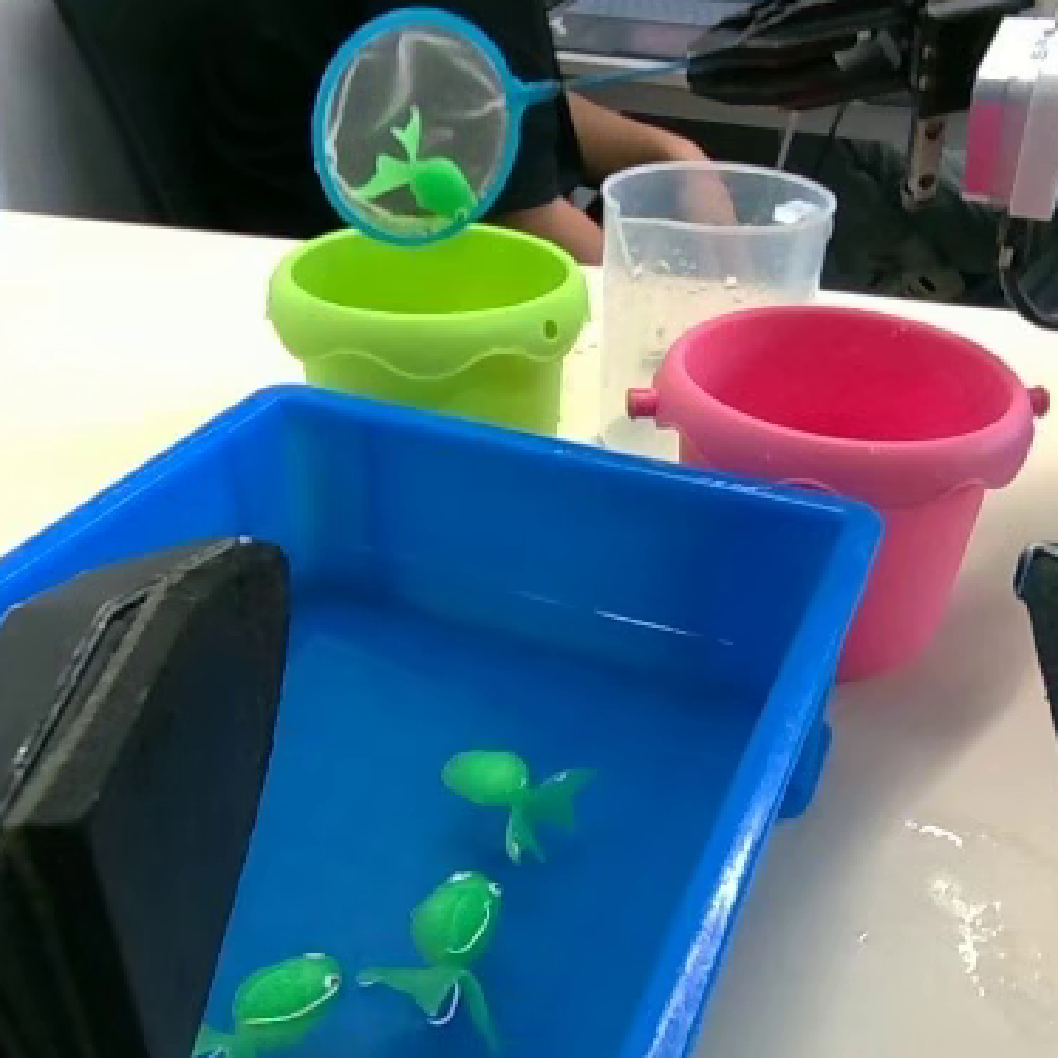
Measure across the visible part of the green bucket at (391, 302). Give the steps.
Physical size: about 10.6 cm
Edge pixels: (272, 276), (573, 342)
Size in the image = sqrt((573 - 272)^2 + (342 - 276)^2) = 308 px
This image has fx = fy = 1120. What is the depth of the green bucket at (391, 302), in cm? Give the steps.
Depth = focal length * physical size / size in the image = 1120 * 10.6 / 308 = 38.5 cm
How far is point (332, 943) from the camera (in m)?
0.242
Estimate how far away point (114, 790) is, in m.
0.060
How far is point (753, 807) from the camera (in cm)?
20.1
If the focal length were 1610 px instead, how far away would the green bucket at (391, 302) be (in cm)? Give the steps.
Depth = focal length * physical size / size in the image = 1610 * 10.6 / 308 = 55.4 cm
